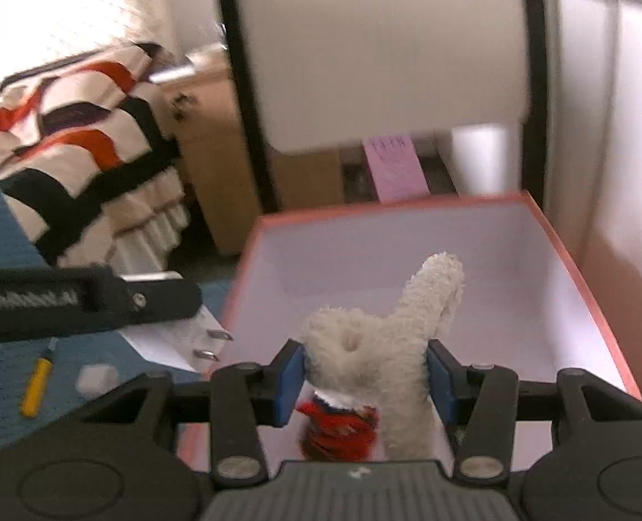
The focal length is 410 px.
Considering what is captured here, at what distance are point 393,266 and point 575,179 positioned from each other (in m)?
0.23

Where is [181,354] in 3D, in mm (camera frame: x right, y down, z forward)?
(-57, 38, 159)

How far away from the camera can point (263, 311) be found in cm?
40.4

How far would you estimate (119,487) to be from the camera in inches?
1.98

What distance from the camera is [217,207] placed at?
1.10 m

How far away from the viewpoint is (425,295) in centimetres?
15.8

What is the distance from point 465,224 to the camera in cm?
42.5

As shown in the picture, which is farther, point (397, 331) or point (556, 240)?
point (556, 240)

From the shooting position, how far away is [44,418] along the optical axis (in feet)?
1.37

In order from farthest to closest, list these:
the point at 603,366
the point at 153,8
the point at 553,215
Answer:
1. the point at 153,8
2. the point at 553,215
3. the point at 603,366

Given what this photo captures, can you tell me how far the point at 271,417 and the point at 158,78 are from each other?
3.367 ft

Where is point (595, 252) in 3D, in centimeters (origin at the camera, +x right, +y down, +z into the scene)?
(27.6, -0.8, 35.2)

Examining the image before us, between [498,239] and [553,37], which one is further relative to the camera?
[498,239]

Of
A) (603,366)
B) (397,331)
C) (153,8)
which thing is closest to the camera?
(397,331)

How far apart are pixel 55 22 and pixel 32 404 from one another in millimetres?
1283

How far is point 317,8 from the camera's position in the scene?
1.107 feet

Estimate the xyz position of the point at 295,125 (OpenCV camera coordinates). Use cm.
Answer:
(-2.8, -13.7, 40.6)

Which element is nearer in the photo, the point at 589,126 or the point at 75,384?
the point at 589,126

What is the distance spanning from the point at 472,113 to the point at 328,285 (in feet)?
0.82

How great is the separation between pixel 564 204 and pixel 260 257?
1.096 feet

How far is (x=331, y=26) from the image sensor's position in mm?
348

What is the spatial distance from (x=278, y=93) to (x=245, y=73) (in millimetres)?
39

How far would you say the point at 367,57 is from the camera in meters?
0.36
